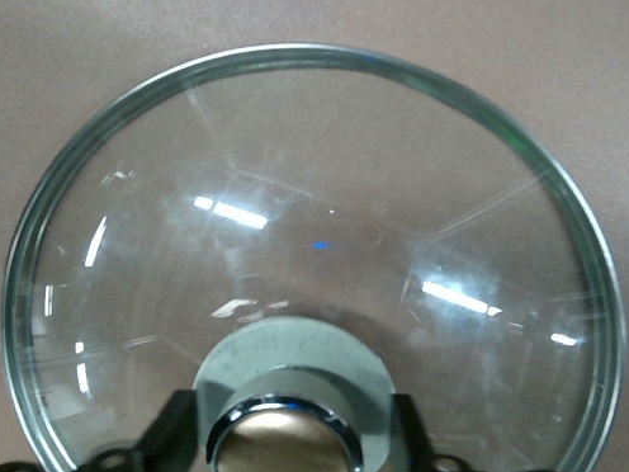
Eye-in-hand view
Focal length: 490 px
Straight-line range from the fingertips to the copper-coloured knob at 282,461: 25 millimeters.
